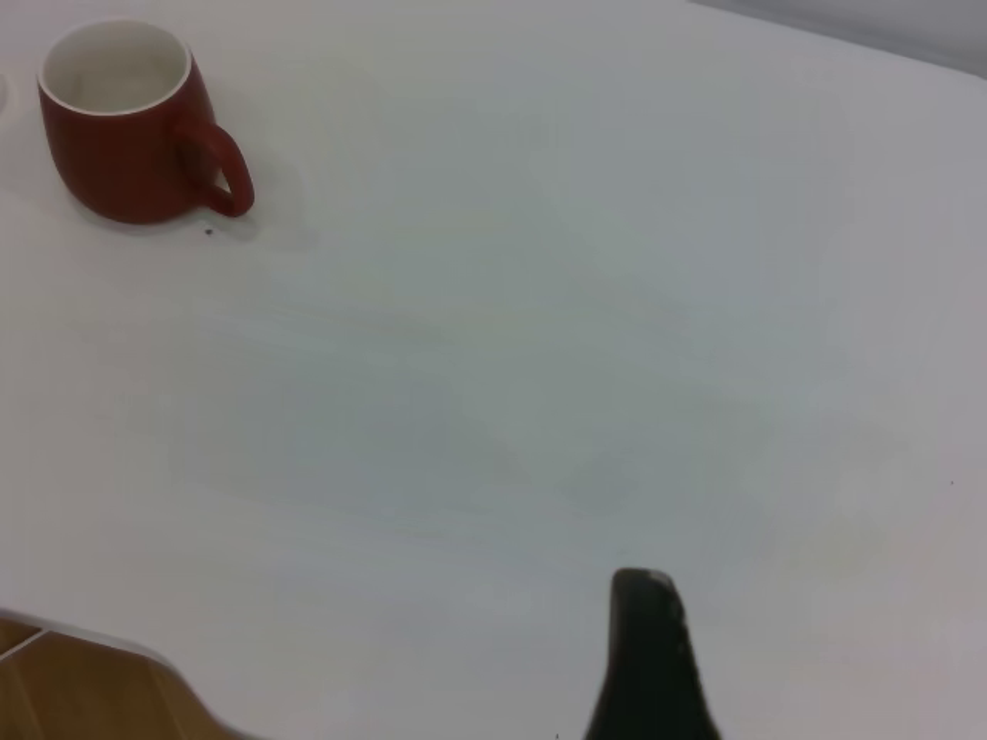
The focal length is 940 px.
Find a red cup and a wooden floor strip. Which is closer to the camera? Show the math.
Red cup: pixel (114, 130), depth ≈ 50.2 cm
Wooden floor strip: pixel (79, 692), depth ≈ 118.8 cm
Depths: 50.2 < 118.8
Closer: red cup
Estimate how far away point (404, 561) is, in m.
0.477
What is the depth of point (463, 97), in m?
0.648
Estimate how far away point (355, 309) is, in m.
0.552
